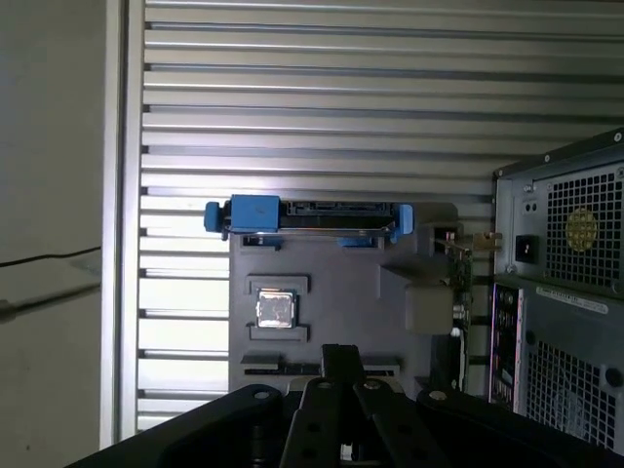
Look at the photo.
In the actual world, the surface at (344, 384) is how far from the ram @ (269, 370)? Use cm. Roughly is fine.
My estimate is 25 cm.

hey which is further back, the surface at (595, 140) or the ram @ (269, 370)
The more distant is the ram @ (269, 370).

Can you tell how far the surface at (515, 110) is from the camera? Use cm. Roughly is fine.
The camera is 37 cm from the surface at (515, 110).

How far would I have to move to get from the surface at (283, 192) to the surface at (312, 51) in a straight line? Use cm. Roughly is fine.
Around 14 cm, point to point.

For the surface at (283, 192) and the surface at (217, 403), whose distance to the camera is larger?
The more distant is the surface at (283, 192).

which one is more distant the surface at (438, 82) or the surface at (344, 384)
That's the surface at (438, 82).

